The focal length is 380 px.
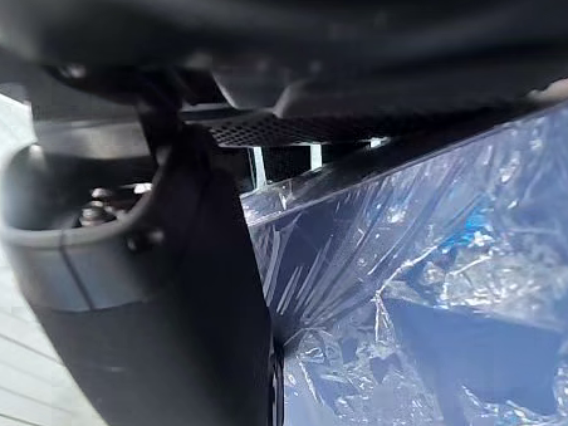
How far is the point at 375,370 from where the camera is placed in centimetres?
10.0

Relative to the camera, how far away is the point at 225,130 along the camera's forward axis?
7.4cm

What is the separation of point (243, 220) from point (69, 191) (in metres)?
0.028

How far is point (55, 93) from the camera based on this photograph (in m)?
0.049

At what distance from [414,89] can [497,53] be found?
0.037ft

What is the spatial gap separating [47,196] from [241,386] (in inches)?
1.68

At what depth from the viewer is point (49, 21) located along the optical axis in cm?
4.5

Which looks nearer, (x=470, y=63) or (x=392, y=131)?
(x=470, y=63)

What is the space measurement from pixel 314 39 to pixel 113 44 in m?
0.024

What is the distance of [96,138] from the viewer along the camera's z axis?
5.0cm

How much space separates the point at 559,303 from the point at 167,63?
0.084 m

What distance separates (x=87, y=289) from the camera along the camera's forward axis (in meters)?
0.051

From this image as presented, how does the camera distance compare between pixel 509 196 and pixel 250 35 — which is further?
pixel 509 196

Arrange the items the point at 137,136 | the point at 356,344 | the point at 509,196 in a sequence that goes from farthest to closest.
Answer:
1. the point at 356,344
2. the point at 509,196
3. the point at 137,136

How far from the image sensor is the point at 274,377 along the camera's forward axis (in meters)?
0.094

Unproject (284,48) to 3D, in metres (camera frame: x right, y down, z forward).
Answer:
(0.000, -0.021, 0.052)

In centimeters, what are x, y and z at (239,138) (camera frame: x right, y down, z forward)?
(-0.9, -1.5, 8.0)

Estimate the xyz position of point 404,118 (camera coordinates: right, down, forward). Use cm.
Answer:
(2.3, -1.8, 7.6)

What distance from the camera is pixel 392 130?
0.259 feet

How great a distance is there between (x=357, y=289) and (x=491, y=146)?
0.136 ft

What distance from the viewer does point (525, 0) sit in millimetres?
47

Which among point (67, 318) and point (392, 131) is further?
point (392, 131)

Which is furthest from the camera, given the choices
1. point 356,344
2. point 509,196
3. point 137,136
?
point 356,344
